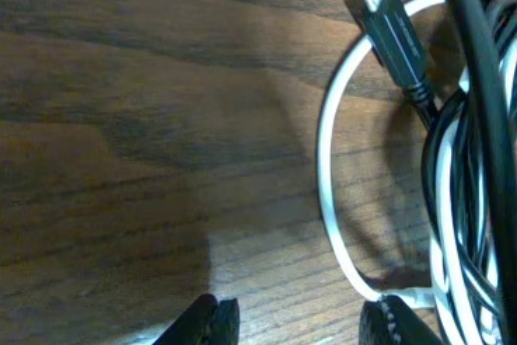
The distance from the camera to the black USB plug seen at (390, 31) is 4 inches.
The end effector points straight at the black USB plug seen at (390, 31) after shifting 1 inch to the right and 2 inches up.
